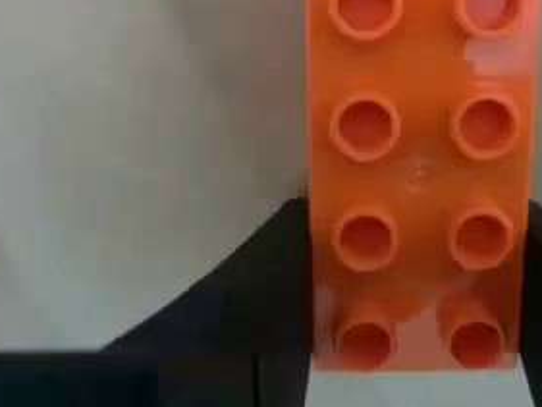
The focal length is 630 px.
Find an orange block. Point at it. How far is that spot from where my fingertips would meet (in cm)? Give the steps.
Where the fingertips would meet: at (407, 224), depth ≈ 10.9 cm
Orange block: at (423, 8), depth ≈ 8.0 cm
Forward = object depth - fingertip depth = 8.0 - 10.9 = -2.9 cm
Right of the fingertips ≈ -0.1 cm
Down from the fingertips ≈ -3.3 cm
Total distance = √(forward² + right² + down²) = √((-2.9)² + (-0.1)² + (-3.3)²) = 4.4 cm
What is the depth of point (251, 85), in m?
0.10
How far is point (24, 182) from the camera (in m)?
0.10
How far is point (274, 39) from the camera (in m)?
0.10
